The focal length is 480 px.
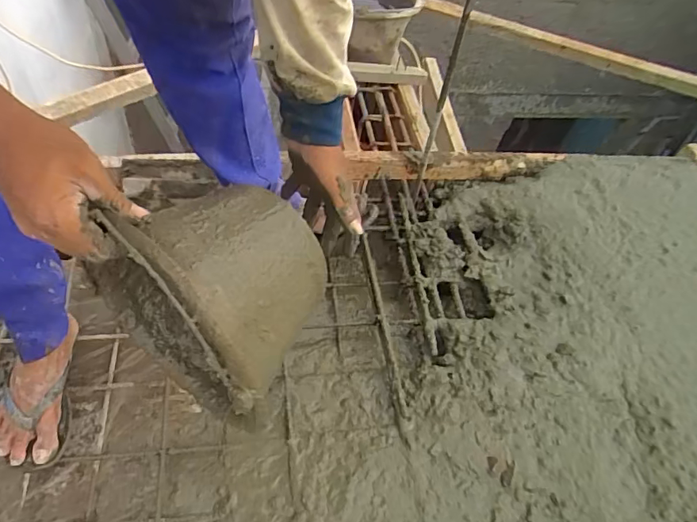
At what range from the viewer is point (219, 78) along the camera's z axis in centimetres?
66.0

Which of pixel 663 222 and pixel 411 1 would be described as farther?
pixel 411 1

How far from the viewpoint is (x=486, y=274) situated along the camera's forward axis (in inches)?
36.34

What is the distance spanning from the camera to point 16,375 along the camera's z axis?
25.95 inches

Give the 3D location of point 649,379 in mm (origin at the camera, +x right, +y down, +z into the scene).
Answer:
(469, 187, 811)

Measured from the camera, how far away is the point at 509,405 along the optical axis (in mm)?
772

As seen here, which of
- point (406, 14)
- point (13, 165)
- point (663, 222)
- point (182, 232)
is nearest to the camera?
point (13, 165)

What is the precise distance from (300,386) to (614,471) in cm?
47.6

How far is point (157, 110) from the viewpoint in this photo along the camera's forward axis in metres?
2.635

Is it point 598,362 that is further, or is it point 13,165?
point 598,362

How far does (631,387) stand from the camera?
797 millimetres

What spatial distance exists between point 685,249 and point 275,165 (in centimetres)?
76.4

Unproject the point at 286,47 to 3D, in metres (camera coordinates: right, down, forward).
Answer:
(-0.060, -0.202, 0.452)

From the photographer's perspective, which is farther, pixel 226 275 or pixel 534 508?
pixel 534 508

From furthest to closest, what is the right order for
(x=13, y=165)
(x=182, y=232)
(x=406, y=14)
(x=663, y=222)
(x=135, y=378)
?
(x=406, y=14)
(x=663, y=222)
(x=135, y=378)
(x=182, y=232)
(x=13, y=165)

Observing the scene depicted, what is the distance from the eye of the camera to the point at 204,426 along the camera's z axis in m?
0.749

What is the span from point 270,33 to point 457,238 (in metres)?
0.619

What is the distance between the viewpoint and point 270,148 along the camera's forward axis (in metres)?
0.813

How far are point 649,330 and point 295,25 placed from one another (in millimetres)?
791

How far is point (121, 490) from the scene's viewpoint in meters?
0.675

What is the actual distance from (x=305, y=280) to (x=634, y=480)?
60.1cm

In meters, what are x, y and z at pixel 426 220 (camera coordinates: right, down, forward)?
(0.156, -0.083, 1.016)

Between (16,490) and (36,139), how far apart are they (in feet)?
1.942
